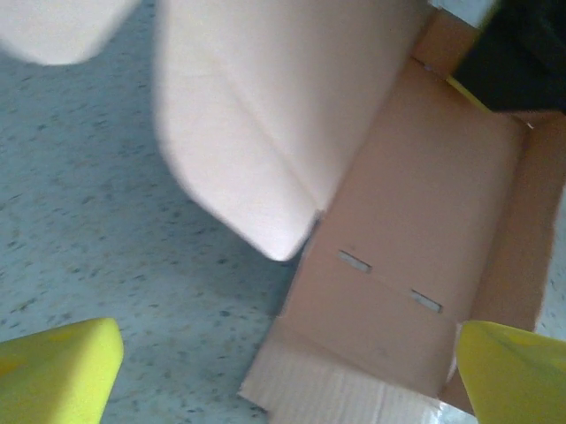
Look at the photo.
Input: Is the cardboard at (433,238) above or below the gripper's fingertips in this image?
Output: above
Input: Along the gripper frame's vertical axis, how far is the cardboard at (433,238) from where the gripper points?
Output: 3.4 cm down
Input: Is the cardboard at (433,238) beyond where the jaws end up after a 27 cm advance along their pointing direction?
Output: no
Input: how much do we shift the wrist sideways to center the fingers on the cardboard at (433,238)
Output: 8.6 cm to the right
